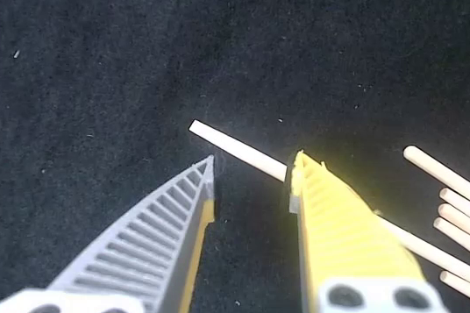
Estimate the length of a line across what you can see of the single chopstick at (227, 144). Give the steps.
True size ≈ 4.0 cm
Edge pixels: (190, 125), (285, 174)
Size in the image = √((285 − 190)² + (174 − 125)²) = 107 px
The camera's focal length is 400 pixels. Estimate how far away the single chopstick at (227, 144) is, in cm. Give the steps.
Distance = focal length × true size ÷ size in the image = 400 × 4.0 ÷ 107 = 15.0 cm
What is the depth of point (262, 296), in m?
0.150
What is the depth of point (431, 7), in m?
0.154
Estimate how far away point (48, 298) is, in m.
0.070
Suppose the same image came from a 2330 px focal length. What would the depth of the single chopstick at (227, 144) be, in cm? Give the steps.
Distance = focal length × true size ÷ size in the image = 2330 × 4.0 ÷ 107 = 87.1 cm
